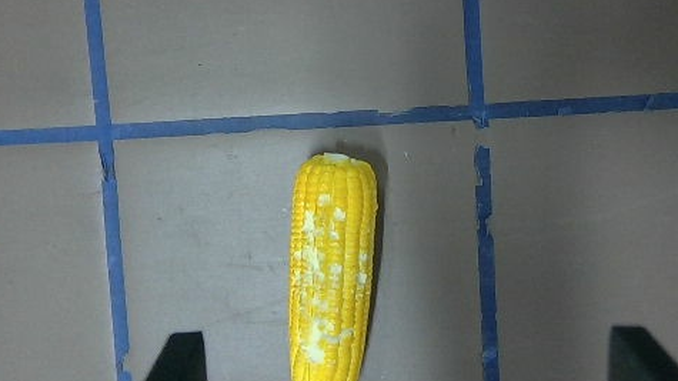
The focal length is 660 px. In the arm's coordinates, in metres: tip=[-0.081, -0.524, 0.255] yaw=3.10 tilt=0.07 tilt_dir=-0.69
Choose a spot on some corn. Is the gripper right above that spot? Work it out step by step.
Corn: pixel (333, 234)
Where the gripper would land: (393, 171)
Error right in the picture ≈ -0.034 m
Error up in the picture ≈ -0.027 m
Picture right, in the arm's axes = (cos(yaw), sin(yaw)) = (cos(3.10), sin(3.10)) = (-0.999, 0.042)
Picture up, in the arm's axes = (-sin(yaw), cos(yaw)) = (-0.042, -0.999)
Move = error right · picture right + error up · picture up = -0.034 · (-0.999, 0.042) + (-0.027) · (-0.042, -0.999) = (0.035, 0.026) m
Target = tip + move = (-0.081, -0.524) + (0.035, 0.026) = (-0.046, -0.498) m
Distance to move = √(0.035² + 0.026²) = 0.044 m
Lined up (within 0.02 m)? 0.044 ≥ 0.02, so no
